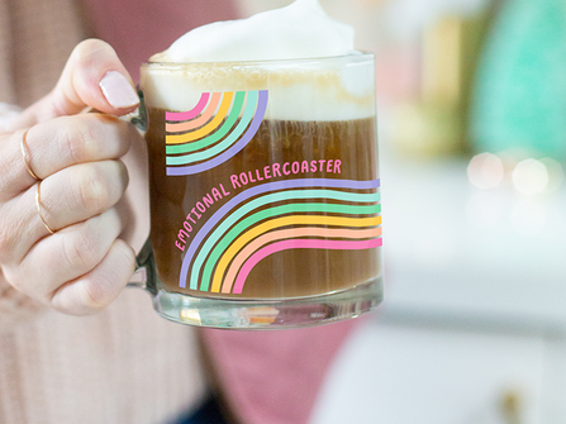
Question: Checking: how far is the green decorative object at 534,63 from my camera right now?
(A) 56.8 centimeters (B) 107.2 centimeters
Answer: B

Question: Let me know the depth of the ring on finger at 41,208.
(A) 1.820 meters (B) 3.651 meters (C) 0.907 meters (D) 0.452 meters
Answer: D

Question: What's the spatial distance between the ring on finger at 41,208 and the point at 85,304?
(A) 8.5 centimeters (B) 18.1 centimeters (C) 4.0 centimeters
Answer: C

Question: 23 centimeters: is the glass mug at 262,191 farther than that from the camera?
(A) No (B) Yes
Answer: B

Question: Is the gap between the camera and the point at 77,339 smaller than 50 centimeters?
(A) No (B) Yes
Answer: A

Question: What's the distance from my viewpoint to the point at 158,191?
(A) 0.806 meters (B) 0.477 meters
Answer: B

